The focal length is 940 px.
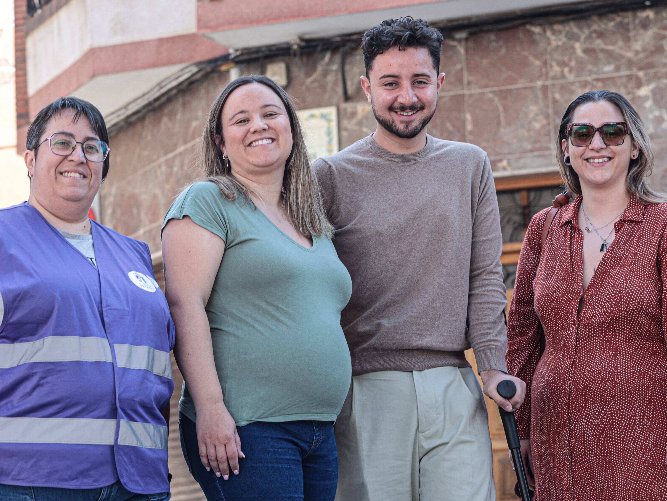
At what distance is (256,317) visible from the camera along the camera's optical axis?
3066mm

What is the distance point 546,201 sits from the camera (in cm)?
803

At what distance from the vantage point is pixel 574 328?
3.55 meters

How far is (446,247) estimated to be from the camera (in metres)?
3.57

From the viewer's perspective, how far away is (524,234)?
26.1 ft

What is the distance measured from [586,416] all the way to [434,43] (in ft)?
4.98

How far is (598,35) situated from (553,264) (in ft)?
15.1

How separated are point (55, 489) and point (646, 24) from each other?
6.45m

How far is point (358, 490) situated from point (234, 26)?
5.65 meters

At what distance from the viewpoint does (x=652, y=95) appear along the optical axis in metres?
7.62

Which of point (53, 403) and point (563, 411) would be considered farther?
point (563, 411)

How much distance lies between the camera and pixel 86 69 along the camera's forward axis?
374 inches

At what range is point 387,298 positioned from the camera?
3530 millimetres

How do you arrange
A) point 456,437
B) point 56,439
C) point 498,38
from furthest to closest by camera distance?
1. point 498,38
2. point 456,437
3. point 56,439

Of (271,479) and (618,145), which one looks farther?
(618,145)

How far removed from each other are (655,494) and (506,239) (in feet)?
16.0

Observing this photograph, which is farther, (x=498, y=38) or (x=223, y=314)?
(x=498, y=38)

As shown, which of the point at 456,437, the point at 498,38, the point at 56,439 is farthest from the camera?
the point at 498,38

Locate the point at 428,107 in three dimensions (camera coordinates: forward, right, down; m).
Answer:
(3.65, 0.37, -0.55)

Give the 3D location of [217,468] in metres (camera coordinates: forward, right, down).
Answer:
(2.92, -0.36, 0.68)

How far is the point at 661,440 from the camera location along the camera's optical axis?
11.1ft

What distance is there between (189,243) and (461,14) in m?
5.49

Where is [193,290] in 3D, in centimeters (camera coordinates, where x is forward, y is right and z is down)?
(304, -45, 13)
